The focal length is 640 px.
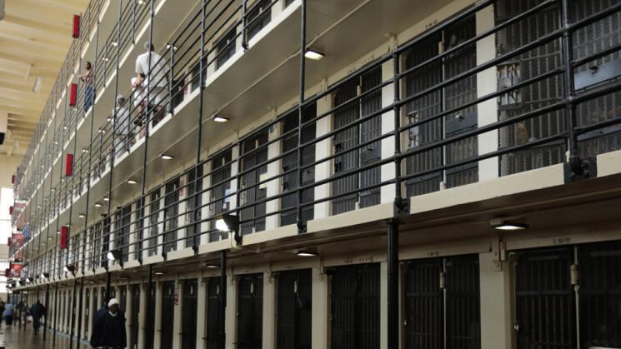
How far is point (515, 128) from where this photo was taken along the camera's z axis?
6.26 m

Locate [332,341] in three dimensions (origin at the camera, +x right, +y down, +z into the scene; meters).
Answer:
(0.32, 2.42, 9.24)

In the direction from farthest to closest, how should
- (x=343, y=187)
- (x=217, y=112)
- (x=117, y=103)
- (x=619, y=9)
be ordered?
(x=117, y=103) > (x=217, y=112) > (x=343, y=187) > (x=619, y=9)

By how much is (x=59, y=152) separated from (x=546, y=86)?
1044 inches

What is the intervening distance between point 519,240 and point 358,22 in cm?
353

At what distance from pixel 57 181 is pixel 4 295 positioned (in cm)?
2296

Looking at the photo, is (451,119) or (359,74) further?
(451,119)

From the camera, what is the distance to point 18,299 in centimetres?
4822

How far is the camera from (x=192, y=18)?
13.1 metres

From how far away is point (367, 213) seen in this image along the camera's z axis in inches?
232

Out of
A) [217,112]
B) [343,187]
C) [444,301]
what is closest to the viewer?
[444,301]

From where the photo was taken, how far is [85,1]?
24526 millimetres

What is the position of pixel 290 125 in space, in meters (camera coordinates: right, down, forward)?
(-0.34, -0.86, 11.19)

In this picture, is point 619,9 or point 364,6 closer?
point 619,9

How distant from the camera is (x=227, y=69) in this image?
10301mm

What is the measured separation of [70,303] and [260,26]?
22929 millimetres

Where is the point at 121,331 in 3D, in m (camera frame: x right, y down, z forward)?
(-3.79, 3.15, 13.02)

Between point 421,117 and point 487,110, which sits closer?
point 487,110

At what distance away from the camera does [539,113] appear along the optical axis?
387cm

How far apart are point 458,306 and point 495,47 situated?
2.77 m

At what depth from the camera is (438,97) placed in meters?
7.38

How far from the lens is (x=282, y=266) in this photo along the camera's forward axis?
1047 cm

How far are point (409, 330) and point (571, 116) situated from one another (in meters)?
4.43
